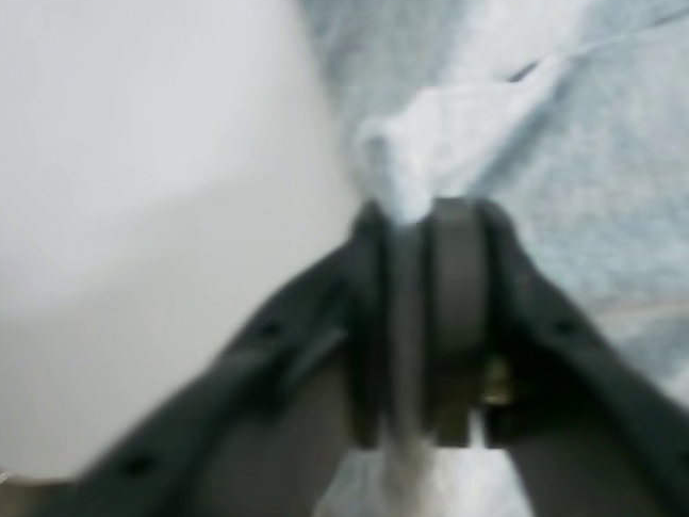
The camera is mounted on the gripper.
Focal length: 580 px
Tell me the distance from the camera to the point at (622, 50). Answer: approximately 13.8 cm
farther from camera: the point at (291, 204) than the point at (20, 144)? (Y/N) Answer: N
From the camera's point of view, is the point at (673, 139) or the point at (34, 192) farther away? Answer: the point at (34, 192)
